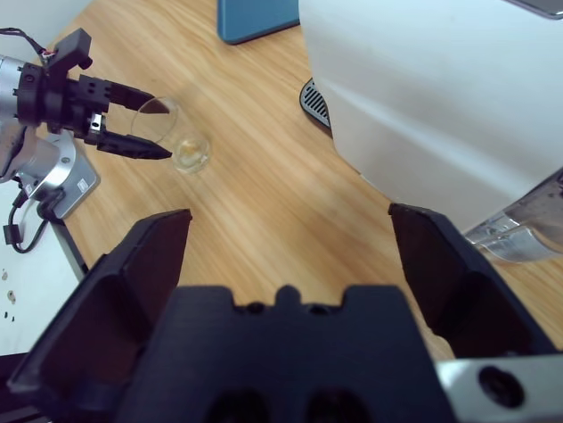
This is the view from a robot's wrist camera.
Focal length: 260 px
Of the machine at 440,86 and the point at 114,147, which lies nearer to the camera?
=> The machine at 440,86, by the look of it.
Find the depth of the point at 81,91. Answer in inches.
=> Around 12in.
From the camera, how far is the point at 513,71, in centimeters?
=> 12cm or so.
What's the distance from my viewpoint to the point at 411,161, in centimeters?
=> Roughly 22cm from the viewpoint.
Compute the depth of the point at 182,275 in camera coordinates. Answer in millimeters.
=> Roughly 365mm from the viewpoint.
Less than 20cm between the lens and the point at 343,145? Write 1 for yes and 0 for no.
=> 0
